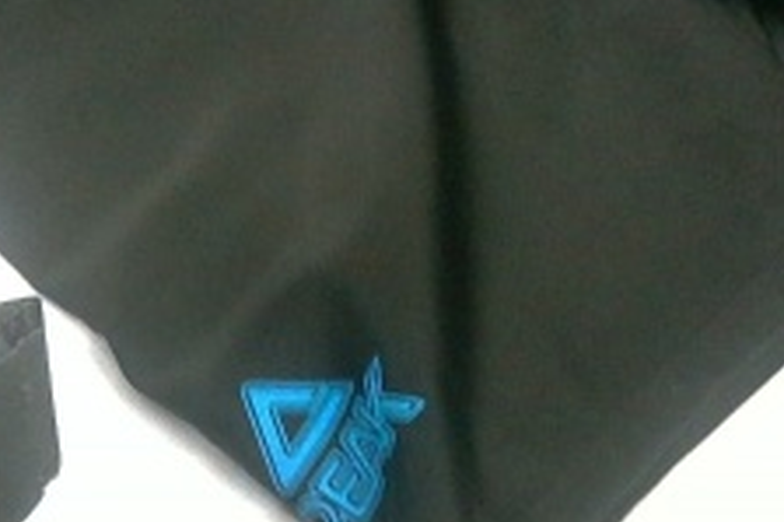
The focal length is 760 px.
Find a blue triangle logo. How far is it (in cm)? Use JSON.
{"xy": [281, 401], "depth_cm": 13.8}
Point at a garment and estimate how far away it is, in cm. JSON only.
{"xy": [456, 155], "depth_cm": 17.0}
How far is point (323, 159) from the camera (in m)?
0.165
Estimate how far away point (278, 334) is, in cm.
14.1
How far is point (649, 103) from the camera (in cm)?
18.3
